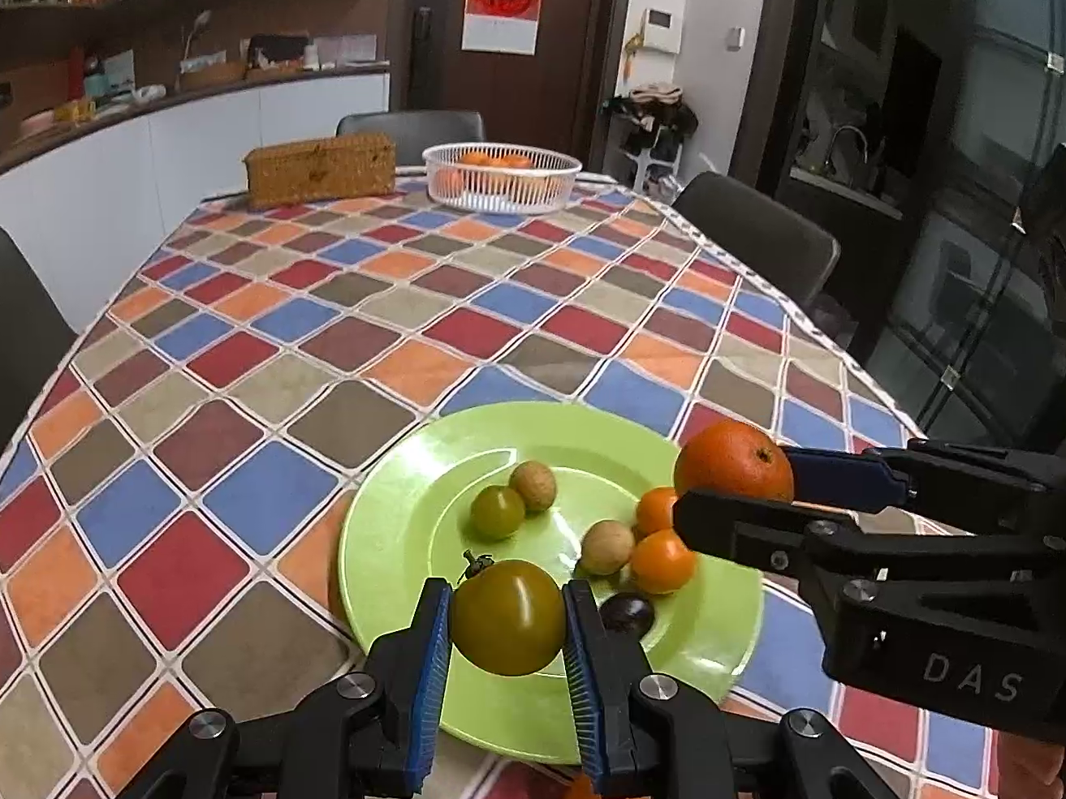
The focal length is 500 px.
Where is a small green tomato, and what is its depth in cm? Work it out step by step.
Location: (498, 513)
Edge pixels: (475, 536), (515, 492)
Apparent span = √((515 − 475)² + (536 − 492)²) = 59 px
Physical span ≈ 3.2 cm
Depth = focal length × physical span / apparent span = 500 × 3.2 / 59 = 27.1 cm
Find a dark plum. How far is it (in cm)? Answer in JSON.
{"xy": [627, 614], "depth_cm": 21.6}
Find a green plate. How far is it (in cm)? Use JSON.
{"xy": [399, 525], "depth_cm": 25.6}
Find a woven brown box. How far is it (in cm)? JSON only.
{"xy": [321, 172], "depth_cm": 68.0}
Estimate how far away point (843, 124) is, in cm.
181.4
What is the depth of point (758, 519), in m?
0.12
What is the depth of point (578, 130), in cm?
199.8
